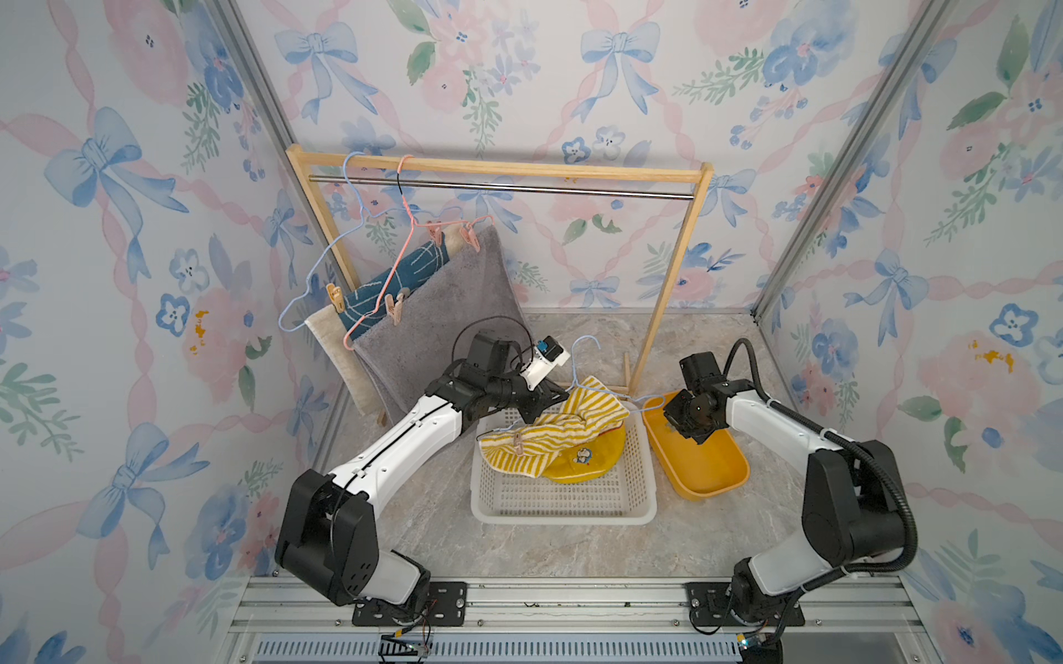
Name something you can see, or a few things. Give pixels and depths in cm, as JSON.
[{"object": "grey terry towel", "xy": [473, 292], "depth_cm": 85.0}, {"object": "beige towel", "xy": [329, 327], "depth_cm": 71.3}, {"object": "wooden clothes rack frame", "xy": [299, 157], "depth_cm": 60.3}, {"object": "dark teal patterned towel", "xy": [363, 303], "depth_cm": 73.1}, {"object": "orange clothespin", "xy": [335, 292], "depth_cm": 66.6}, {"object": "metal hanging rod", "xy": [328, 178], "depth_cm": 63.2}]
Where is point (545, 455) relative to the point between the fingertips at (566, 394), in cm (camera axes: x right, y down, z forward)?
-3.8, 13.4, 7.1
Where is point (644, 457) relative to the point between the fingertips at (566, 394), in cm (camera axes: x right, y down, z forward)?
16.2, 13.3, 4.9
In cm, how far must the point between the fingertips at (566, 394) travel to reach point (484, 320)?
23.4
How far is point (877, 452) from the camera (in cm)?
47.4
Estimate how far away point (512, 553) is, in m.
0.81
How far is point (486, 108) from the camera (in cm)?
84.9
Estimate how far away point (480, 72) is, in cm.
79.9
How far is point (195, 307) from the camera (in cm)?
63.3
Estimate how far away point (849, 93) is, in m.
0.82
